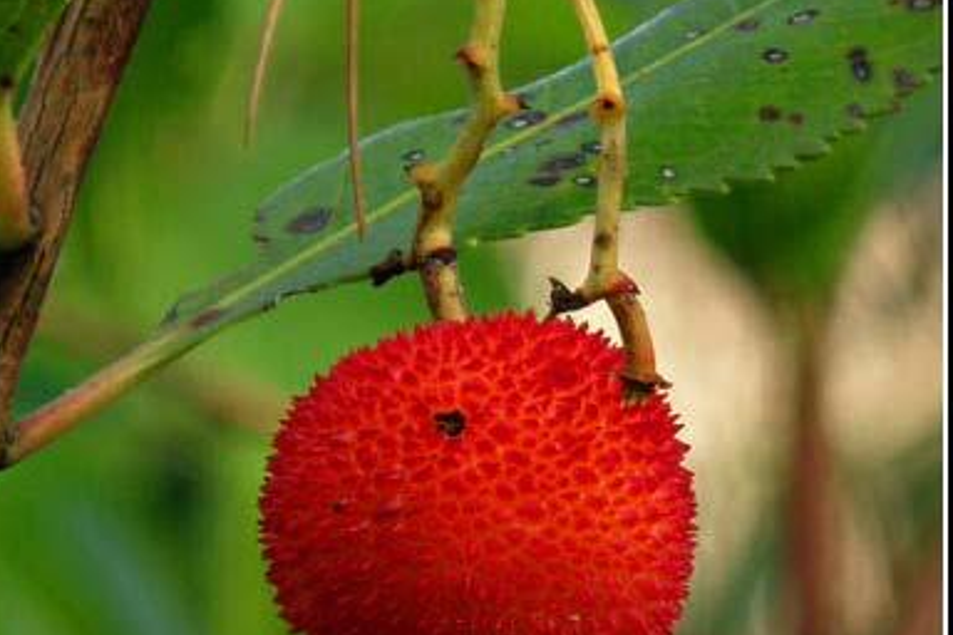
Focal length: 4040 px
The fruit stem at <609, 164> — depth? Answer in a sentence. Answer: It's roughly 18.3 cm from the lens.
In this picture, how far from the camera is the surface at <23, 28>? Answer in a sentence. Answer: I'd estimate 18.3 cm.
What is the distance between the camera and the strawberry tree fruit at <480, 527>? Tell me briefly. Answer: Estimated at 18.4 cm.
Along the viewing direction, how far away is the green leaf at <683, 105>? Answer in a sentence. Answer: I'd say 19.9 cm.
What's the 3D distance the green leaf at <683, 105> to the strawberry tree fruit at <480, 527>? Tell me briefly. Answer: Somewhere around 2.7 cm.
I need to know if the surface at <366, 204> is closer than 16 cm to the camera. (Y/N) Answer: N
